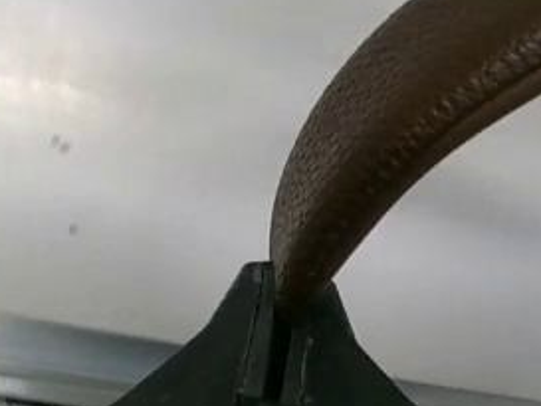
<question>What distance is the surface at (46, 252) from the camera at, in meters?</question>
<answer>0.370</answer>
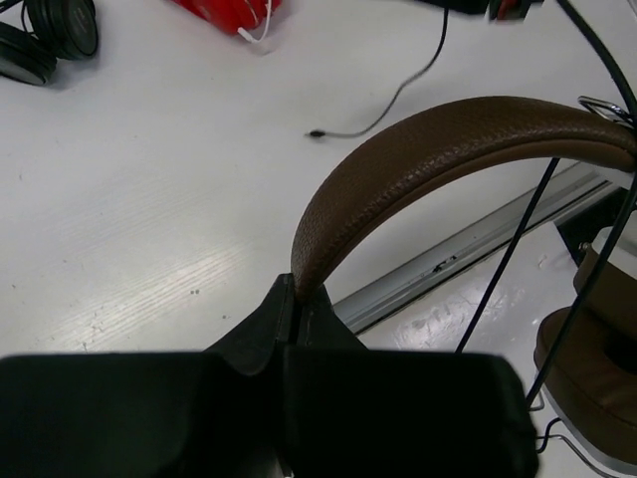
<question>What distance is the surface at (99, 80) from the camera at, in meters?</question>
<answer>0.416</answer>
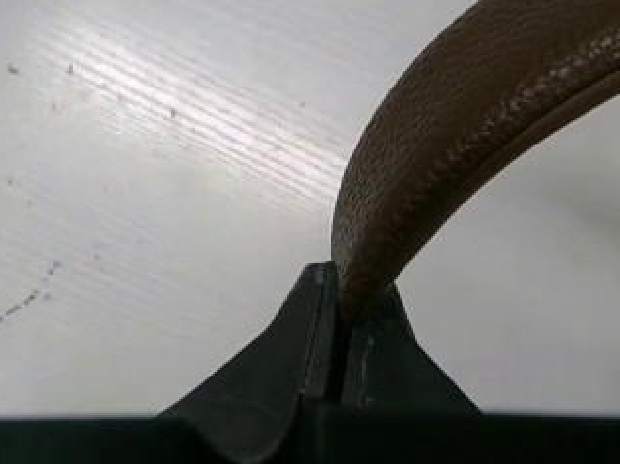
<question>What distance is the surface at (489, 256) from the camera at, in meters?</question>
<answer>0.353</answer>
